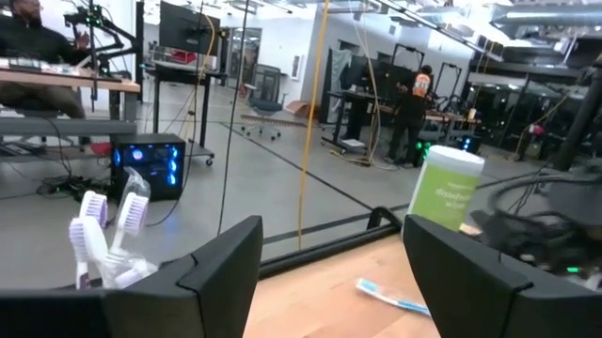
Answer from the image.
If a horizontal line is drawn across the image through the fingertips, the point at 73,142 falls above it.
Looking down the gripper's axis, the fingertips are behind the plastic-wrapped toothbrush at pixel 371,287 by 30.2 cm.
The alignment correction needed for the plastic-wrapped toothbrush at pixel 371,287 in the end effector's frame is 9.8 cm right and 28.9 cm down.
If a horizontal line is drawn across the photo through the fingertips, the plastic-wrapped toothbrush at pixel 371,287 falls below it.
